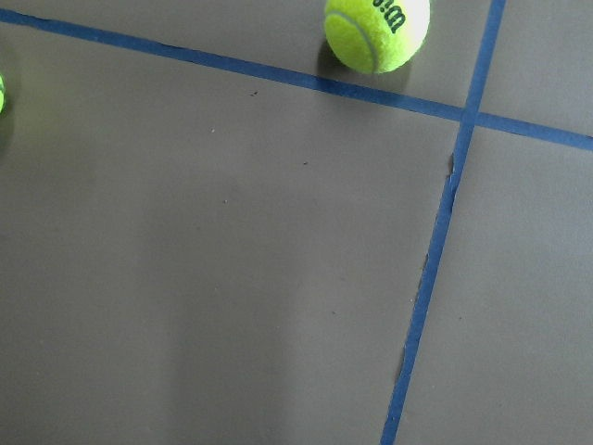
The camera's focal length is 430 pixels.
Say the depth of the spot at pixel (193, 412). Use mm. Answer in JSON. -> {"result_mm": 337}
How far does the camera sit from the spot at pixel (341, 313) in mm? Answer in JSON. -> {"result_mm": 327}
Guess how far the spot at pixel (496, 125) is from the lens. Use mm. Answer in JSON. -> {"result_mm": 314}
